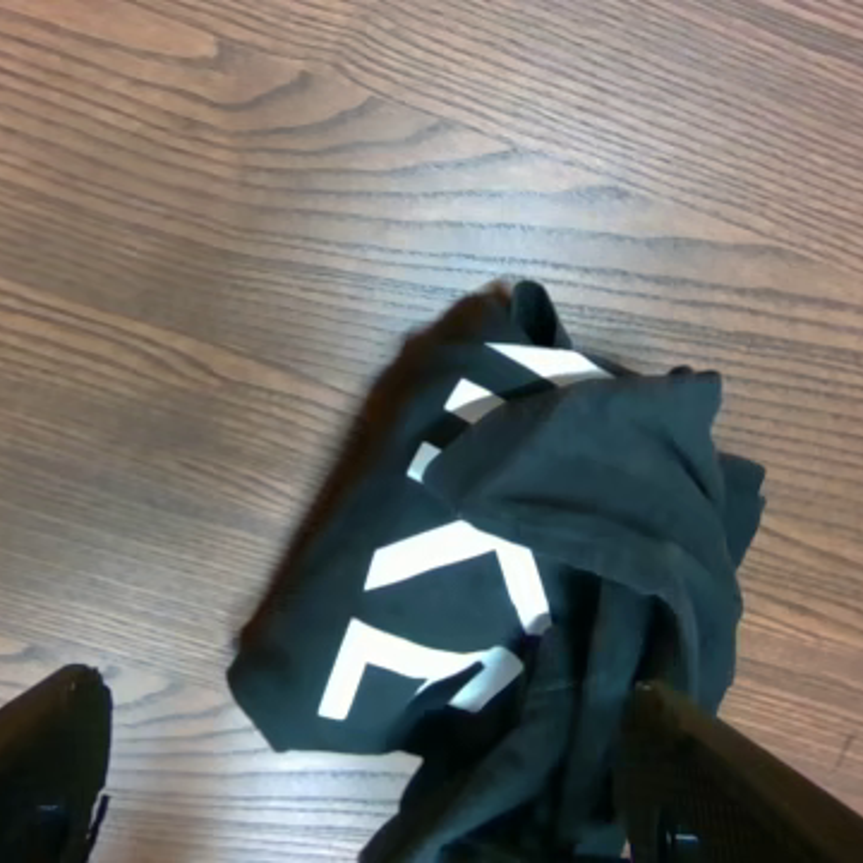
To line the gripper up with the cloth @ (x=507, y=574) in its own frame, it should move 54mm right and 110mm down.
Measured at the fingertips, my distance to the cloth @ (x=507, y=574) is 216mm.
